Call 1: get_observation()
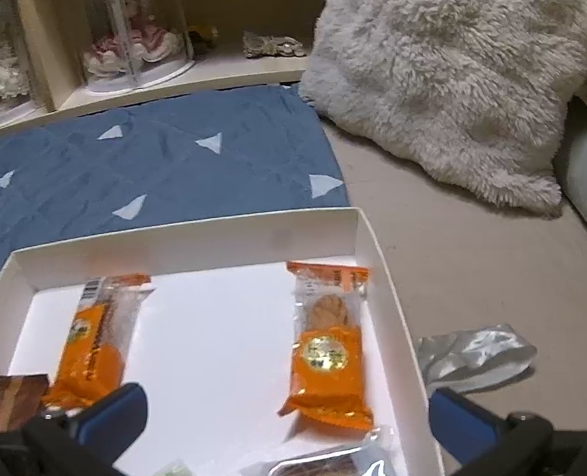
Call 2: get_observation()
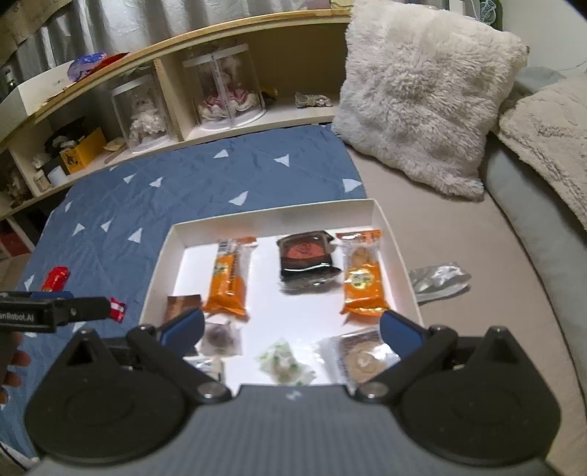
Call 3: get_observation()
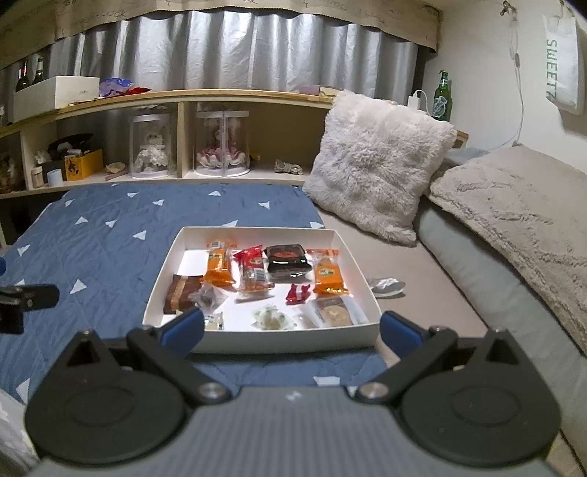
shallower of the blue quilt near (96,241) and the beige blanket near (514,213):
The beige blanket.
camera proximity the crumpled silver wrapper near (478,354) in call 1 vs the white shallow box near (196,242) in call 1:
The crumpled silver wrapper.
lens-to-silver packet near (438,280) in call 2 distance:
34.3 cm.
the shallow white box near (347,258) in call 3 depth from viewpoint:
49.5 cm.
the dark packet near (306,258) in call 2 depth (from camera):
34.7 cm.
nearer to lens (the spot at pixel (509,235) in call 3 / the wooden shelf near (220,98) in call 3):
The spot at pixel (509,235) in call 3.
